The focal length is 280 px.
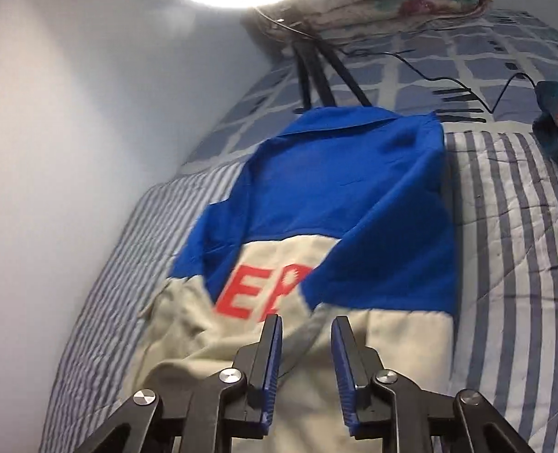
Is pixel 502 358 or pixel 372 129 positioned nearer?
pixel 502 358

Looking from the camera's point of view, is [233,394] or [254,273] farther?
[254,273]

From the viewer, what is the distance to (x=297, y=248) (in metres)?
0.255

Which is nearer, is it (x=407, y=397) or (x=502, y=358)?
(x=407, y=397)

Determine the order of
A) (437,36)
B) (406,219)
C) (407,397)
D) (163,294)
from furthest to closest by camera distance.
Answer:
(437,36)
(163,294)
(406,219)
(407,397)

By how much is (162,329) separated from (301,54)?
383 mm

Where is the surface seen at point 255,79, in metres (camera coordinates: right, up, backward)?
(-0.091, 0.532, -0.926)

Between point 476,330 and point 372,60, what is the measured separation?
0.658 m

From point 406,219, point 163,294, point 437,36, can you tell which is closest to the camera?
point 406,219

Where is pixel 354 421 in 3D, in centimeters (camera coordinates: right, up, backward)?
(1.9, -5.1, -5.9)

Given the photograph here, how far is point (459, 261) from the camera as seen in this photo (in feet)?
0.613

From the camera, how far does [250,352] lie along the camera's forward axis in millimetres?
89

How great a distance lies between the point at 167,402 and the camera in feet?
0.216

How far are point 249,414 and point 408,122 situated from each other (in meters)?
0.303

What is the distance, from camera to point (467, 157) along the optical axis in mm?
244

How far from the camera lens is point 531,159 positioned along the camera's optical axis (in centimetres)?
19.9

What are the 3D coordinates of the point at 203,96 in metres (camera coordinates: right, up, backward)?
(-0.231, 0.392, -0.772)

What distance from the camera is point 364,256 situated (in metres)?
0.187

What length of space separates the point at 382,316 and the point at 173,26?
91.9 cm

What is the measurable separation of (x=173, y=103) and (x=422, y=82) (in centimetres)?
62.1

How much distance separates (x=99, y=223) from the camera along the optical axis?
21.79 inches

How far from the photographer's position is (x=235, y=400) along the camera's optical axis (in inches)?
2.64

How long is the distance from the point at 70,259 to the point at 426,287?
643mm
